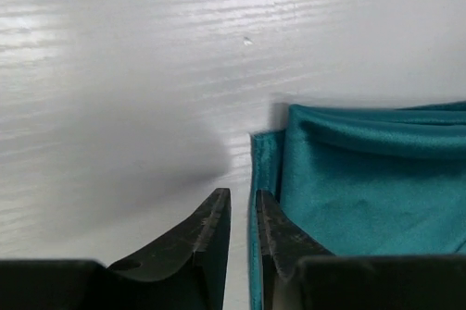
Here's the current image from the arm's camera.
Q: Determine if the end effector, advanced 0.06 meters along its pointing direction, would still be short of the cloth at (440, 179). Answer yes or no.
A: no
